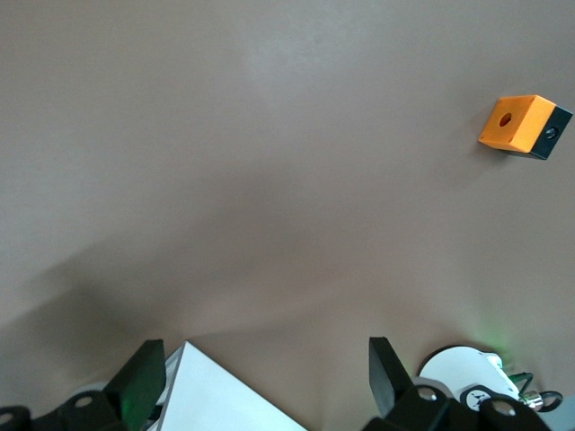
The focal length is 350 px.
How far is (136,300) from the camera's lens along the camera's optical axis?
56.9 centimetres

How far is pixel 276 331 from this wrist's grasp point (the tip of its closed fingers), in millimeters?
469

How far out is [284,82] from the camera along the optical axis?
0.50 metres

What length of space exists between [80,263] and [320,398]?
19.24 inches

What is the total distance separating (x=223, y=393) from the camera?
0.56m

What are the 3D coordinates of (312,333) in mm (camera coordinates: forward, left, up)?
(619, -40, -208)

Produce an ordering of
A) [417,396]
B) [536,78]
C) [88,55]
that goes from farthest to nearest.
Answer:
[536,78] > [88,55] > [417,396]

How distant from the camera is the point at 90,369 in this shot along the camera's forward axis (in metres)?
0.60

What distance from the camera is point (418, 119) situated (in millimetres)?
530

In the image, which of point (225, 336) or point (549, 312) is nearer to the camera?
point (225, 336)

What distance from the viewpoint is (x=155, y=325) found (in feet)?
1.92

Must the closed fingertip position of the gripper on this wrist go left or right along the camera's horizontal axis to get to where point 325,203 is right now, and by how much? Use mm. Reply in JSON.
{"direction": "right", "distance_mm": 68}

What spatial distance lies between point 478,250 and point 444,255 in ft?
0.21

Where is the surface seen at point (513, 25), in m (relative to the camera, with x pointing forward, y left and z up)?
(0.504, -0.327, 0.280)

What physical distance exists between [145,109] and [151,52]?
0.08m

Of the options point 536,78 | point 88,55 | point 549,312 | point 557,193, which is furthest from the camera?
point 549,312

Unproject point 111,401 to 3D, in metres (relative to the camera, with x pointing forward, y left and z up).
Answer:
(0.112, 0.058, -0.060)

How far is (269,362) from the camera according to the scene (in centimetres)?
62.7

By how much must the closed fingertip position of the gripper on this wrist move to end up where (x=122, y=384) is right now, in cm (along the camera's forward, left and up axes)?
(-4.9, 4.5, 0.4)

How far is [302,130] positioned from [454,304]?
41.9cm

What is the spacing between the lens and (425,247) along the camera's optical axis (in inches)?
23.34

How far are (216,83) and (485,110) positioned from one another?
0.41 m

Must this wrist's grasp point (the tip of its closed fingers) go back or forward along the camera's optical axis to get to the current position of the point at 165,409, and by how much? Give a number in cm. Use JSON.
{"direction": "forward", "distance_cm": 28.6}

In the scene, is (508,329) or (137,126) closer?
(137,126)

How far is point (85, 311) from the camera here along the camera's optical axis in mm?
565

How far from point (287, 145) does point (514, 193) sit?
391 millimetres

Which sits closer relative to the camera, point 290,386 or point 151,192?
point 151,192
